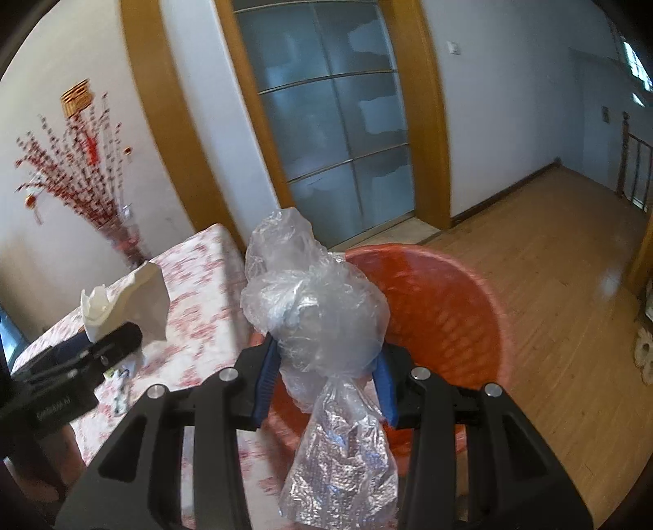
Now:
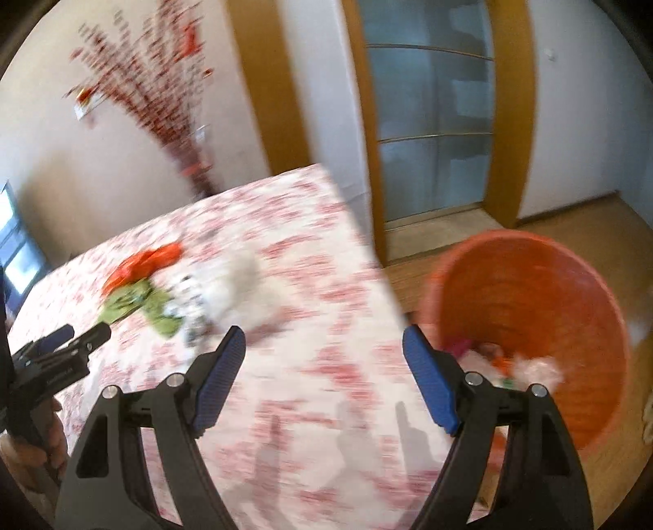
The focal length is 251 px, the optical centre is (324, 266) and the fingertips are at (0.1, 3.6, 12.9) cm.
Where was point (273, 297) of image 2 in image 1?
[165, 341]
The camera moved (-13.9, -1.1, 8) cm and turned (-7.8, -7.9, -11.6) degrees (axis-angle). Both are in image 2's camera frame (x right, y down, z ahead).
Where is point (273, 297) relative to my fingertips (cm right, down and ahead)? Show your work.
Match in image 1: (165, 341)
Lens distortion: too large to triangulate
Estimated depth ≈ 22.9 cm
Right of the camera ≈ -4.8 cm
Down from the camera ≈ 2.9 cm
From the fingertips = (right, down, depth) - fingertips = (-4.8, 2.9, 22.9) - (0.1, 3.6, 12.9) = (-4.9, -0.7, 10.0) cm
Would the fingertips close on that exact spot? no
